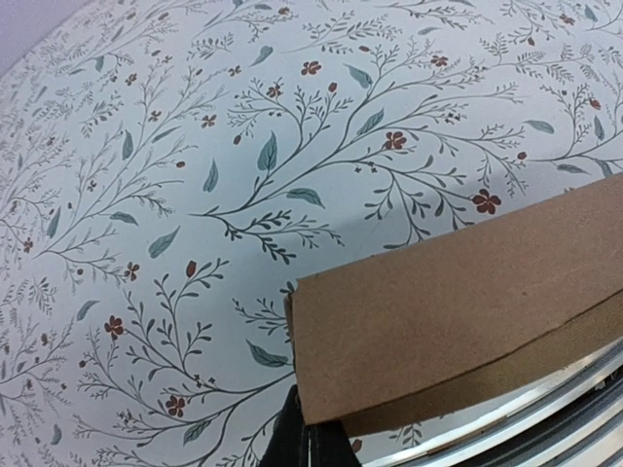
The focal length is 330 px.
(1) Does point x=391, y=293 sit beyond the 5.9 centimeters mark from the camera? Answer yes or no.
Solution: Yes.
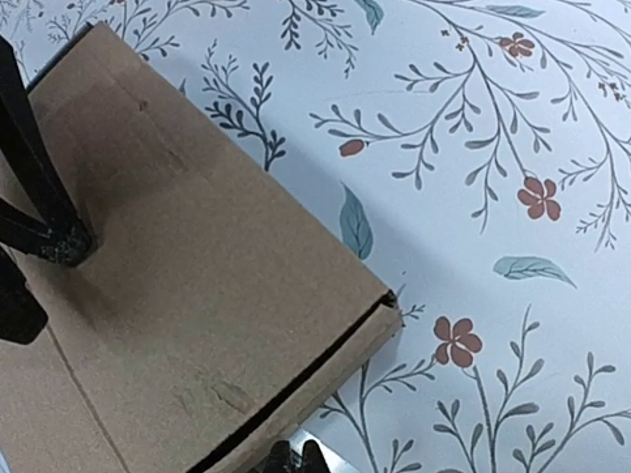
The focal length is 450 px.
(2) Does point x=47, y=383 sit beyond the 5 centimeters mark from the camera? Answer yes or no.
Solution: Yes.
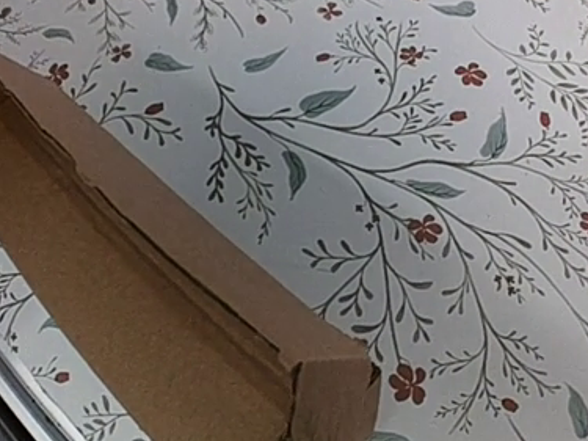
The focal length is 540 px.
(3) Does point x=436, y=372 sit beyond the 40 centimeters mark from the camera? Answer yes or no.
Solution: No.
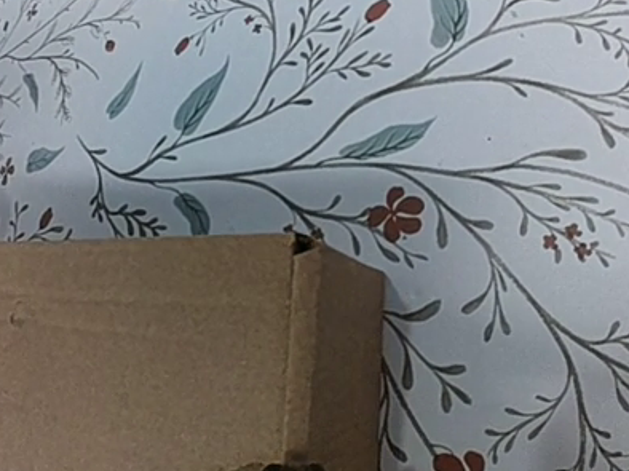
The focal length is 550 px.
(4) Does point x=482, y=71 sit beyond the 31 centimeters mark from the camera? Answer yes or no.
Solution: No.
